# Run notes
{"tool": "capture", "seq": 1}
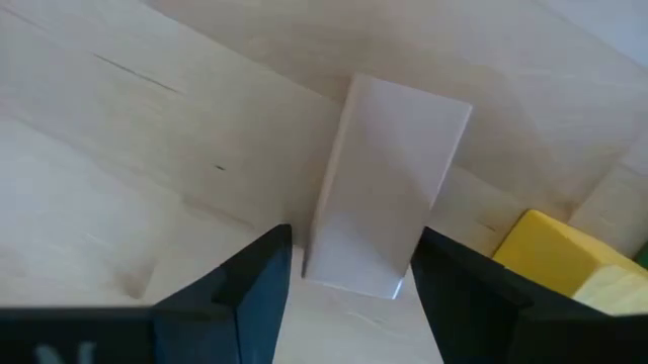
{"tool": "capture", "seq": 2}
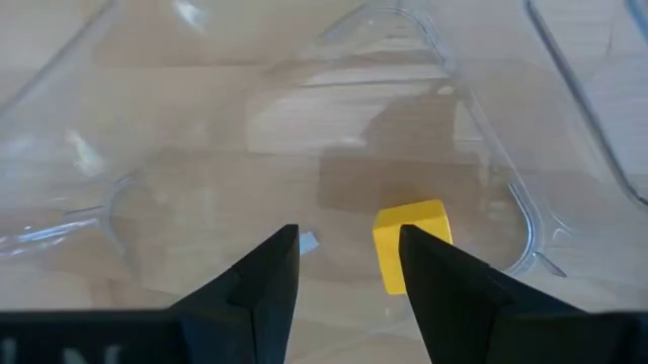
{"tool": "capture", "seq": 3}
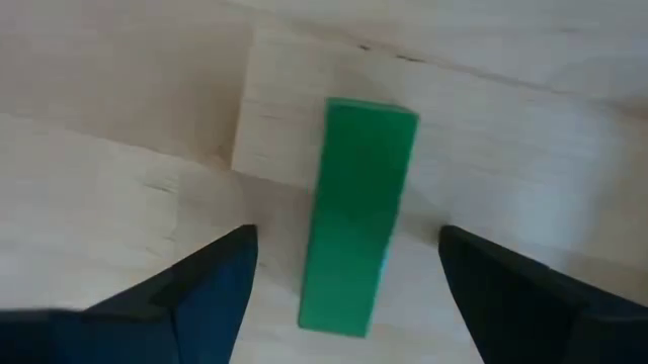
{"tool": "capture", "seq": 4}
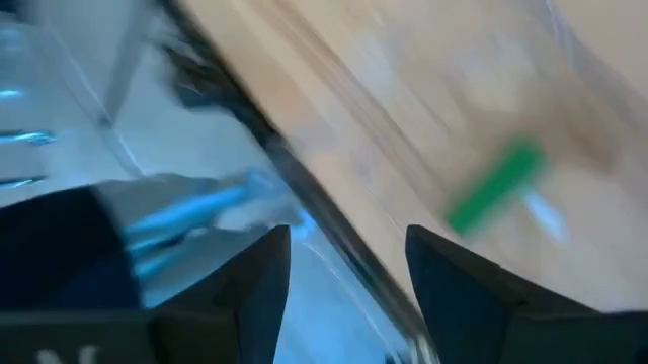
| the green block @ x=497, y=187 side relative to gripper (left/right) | Right. |
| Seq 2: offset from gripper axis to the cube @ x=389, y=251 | Right 16 mm / down 17 mm. |
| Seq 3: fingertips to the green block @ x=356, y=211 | 22 mm. |
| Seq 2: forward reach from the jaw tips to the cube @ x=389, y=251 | 16 mm. |
